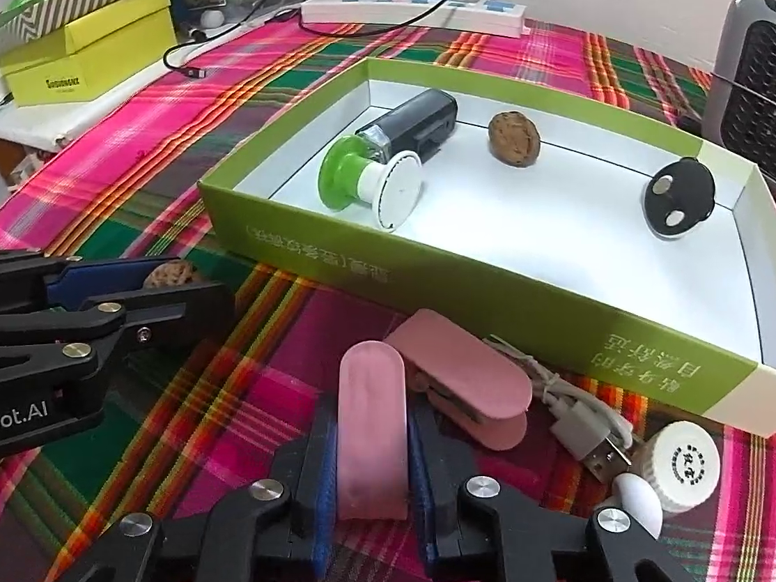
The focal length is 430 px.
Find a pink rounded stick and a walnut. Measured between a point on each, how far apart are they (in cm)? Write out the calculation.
Pink rounded stick: at (372, 458), depth ≈ 10.1 cm
Walnut: at (515, 141), depth ≈ 18.9 cm
Difference across the image ≈ 13.5 cm
Depth difference = 18.9 − 10.1 = 8.8 cm
Total distance = √(difference across the image² + depth difference²) = √(13.5² + 8.8²) = 16.1 cm
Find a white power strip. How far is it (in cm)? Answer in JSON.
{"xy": [496, 18], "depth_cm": 35.2}
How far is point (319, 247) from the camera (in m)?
0.143
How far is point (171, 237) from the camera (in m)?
0.190
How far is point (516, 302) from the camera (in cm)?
11.9
